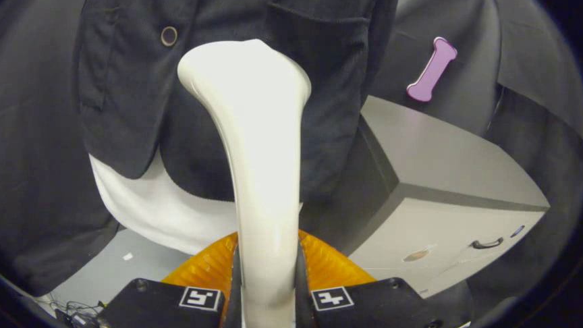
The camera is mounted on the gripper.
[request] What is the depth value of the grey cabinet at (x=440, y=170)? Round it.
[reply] 18 cm
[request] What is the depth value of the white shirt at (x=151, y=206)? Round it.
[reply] 27 cm
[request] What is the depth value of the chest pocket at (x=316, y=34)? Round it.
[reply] 16 cm
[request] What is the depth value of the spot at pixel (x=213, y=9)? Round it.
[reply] 13 cm
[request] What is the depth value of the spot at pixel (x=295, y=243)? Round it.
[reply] 12 cm
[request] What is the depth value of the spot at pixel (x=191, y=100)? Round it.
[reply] 18 cm
